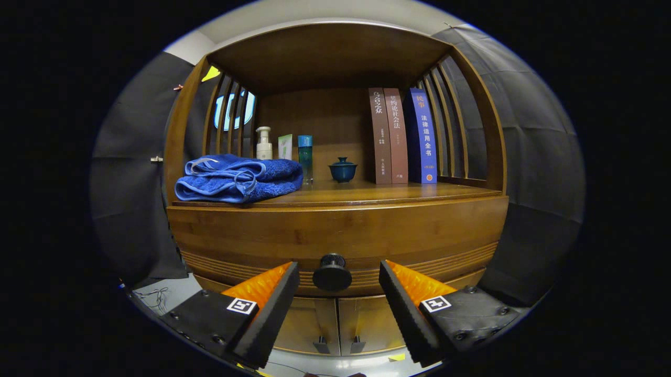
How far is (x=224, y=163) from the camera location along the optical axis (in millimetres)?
252

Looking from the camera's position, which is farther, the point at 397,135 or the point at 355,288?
the point at 397,135

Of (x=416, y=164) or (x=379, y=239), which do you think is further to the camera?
(x=416, y=164)

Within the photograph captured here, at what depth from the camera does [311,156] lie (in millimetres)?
424

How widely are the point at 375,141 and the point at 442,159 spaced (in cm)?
18.2

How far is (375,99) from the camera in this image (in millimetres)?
332

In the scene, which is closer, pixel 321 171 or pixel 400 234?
pixel 400 234

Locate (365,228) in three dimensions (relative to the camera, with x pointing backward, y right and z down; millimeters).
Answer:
(-182, 28, 41)

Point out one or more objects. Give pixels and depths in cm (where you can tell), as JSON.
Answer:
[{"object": "teal-capped bottle", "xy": [305, 158], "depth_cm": 41.9}, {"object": "small pale green box", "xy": [285, 146], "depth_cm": 41.5}, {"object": "white pump bottle", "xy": [264, 143], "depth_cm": 40.6}, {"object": "folded blue towel", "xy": [238, 180]}, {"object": "dark lidded teacup", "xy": [343, 169], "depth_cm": 40.3}]

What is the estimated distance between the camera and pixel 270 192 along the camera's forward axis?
211 mm

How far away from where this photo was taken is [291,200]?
0.664ft

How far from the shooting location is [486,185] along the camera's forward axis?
21.3 centimetres

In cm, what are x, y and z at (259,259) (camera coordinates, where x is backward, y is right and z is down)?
(-18.3, -10.0, 9.1)

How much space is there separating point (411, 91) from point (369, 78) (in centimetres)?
17.5

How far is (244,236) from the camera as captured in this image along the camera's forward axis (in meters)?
0.178

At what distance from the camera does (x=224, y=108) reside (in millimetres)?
293

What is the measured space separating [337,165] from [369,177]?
0.523ft

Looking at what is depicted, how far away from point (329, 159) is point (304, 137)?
0.438 feet
